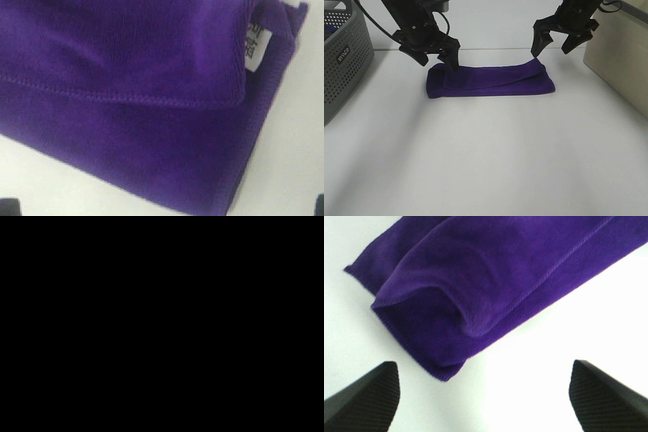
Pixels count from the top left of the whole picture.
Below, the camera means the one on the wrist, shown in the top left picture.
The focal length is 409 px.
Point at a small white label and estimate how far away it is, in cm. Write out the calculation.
Location: (257, 47)
Edge pixels: (245, 68), (261, 27)
Apparent span = √((261 - 245)² + (68 - 27)²) = 44 px
Actual span ≈ 2.3 cm
Distance from the camera = focal length · actual span / apparent span = 409 · 2.3 / 44 = 21.4 cm
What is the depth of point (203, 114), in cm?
22.3
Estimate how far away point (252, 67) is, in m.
0.22
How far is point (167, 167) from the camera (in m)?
0.23
